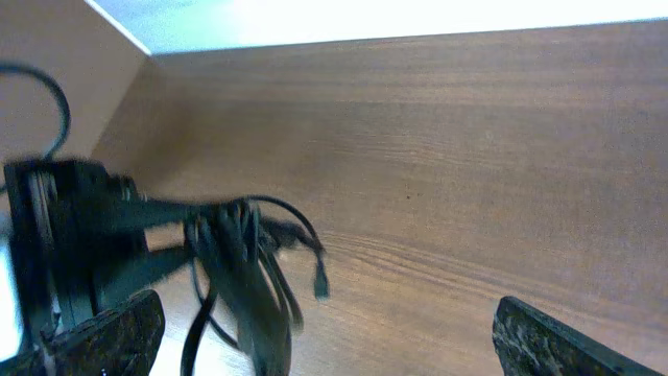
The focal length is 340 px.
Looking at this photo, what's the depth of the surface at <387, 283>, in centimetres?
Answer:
44.9 cm from the camera.
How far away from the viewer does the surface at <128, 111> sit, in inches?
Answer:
About 34.0 in.
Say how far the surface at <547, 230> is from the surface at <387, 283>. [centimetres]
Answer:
It comes to 20.5 cm.
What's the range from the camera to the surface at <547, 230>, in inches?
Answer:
15.9 in, roughly.
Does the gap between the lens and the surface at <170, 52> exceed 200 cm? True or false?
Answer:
false
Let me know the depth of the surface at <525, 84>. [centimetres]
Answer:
49.1 cm, roughly.
